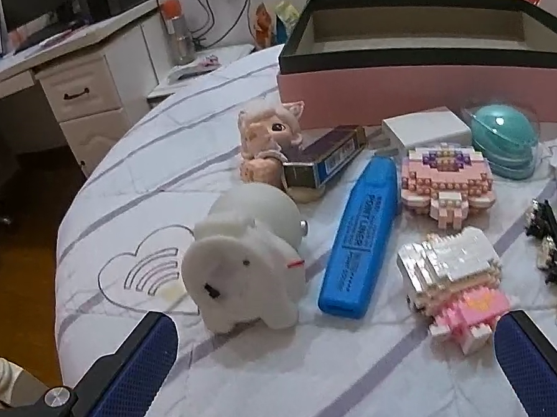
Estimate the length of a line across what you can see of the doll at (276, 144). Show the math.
Real size ≈ 3.6 cm
Edges: (241, 144), (299, 144)
Size in pixels = 299 - 241 = 58 px
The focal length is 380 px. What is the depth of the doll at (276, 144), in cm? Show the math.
Distance = focal length × real size / size in pixels = 380 × 3.6 / 58 = 23.6 cm
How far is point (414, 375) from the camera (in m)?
0.136
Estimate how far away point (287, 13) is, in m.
1.169
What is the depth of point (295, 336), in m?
0.154
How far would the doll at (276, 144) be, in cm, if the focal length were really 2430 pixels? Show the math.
Distance = focal length × real size / size in pixels = 2430 × 3.6 / 58 = 150.8 cm
